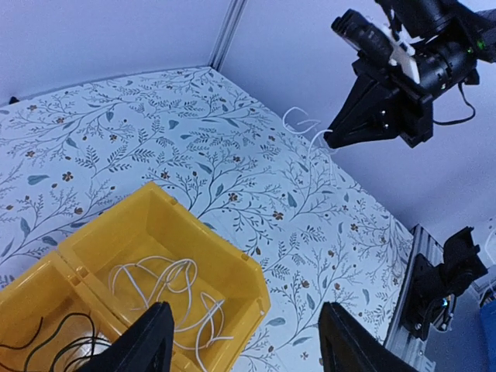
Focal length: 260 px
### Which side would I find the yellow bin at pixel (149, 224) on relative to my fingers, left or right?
Looks like left.

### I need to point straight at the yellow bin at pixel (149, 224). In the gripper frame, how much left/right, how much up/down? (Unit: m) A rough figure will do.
It's 0.11 m left and 0.08 m down in the gripper's frame.

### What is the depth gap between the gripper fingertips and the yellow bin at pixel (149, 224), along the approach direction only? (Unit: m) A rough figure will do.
Roughly 0.17 m ahead of the tips.

